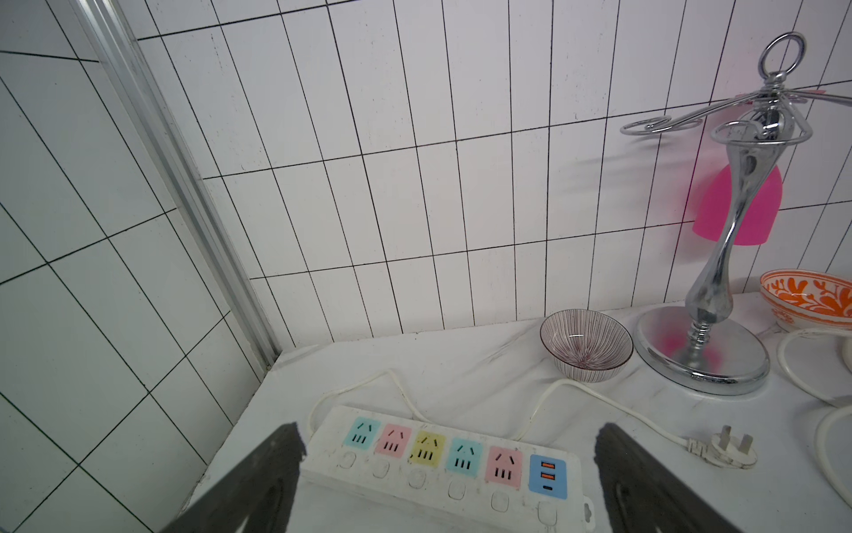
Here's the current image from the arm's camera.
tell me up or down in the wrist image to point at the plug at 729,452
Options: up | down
down
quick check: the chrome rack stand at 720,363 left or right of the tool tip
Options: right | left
right
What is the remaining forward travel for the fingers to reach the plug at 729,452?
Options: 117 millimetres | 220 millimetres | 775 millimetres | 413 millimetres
117 millimetres
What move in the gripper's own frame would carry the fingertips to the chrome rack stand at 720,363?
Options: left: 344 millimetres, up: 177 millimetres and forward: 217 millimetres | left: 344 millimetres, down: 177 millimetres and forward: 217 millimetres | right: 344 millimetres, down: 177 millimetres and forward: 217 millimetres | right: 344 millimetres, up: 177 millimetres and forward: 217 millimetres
right: 344 millimetres, down: 177 millimetres and forward: 217 millimetres
